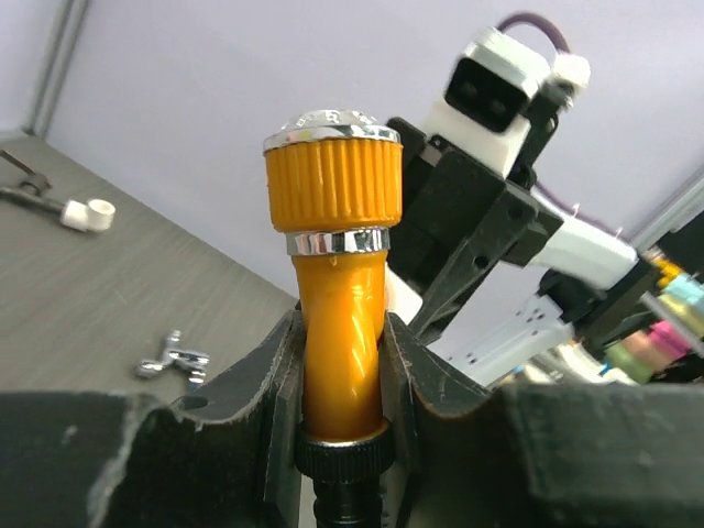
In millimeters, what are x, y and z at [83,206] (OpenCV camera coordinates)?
(-391, -87, 619)

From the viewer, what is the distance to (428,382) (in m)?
0.085

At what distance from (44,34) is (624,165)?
0.980 meters

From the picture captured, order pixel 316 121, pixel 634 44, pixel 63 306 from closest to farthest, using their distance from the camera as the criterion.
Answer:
1. pixel 316 121
2. pixel 63 306
3. pixel 634 44

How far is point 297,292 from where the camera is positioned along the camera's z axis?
2.780 ft

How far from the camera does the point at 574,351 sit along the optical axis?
1.464m

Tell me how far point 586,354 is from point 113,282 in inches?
56.75

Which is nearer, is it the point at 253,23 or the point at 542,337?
the point at 542,337

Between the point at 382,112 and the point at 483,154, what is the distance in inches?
20.10

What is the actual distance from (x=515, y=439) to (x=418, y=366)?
56 mm

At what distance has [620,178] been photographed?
2.402 ft

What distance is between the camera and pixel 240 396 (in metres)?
0.078

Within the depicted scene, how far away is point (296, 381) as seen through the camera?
0.334 ft

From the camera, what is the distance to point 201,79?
2.383ft

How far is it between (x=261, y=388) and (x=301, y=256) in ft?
0.146

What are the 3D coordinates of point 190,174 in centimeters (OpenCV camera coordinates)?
(-30.0, -17.0, 79.5)

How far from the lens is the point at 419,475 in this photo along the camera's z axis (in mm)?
71

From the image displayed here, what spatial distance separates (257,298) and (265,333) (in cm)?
8.4

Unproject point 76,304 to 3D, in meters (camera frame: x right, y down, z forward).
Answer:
(-0.346, 0.047, 0.536)

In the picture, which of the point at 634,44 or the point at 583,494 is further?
the point at 634,44

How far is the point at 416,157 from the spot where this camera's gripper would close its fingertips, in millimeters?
130

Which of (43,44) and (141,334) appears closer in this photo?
(141,334)

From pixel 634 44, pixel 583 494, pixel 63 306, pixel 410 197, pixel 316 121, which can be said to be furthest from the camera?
pixel 634 44

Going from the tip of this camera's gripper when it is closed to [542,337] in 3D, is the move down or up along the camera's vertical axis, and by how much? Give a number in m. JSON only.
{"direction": "down", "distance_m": 0.069}

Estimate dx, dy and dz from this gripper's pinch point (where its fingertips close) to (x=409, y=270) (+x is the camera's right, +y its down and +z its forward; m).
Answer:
(0.038, -0.016, 0.113)

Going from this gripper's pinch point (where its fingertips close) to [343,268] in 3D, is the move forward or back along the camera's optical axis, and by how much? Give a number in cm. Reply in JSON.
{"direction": "back", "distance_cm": 3.5}

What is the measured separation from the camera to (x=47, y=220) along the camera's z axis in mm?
612
